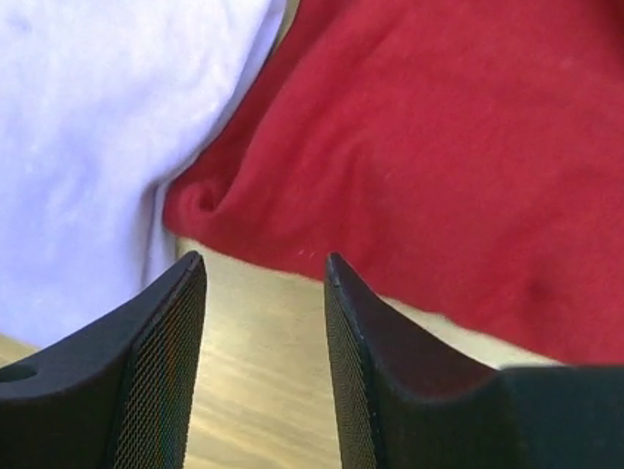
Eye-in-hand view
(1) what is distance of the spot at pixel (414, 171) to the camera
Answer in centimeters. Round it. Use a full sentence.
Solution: The distance between the lens and the spot at pixel (414, 171) is 23cm.
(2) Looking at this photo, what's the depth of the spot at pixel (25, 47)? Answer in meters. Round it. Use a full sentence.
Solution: The range from the camera to the spot at pixel (25, 47) is 0.21m.
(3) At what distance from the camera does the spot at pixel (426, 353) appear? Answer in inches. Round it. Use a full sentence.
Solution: The depth of the spot at pixel (426, 353) is 3in.
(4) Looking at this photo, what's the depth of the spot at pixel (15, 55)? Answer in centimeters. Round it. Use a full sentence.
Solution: The depth of the spot at pixel (15, 55) is 21cm.
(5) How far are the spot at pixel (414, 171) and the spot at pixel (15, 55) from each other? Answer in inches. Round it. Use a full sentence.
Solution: As the crow flies, the spot at pixel (414, 171) to the spot at pixel (15, 55) is 6in.
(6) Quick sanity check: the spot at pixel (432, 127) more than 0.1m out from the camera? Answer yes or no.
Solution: Yes
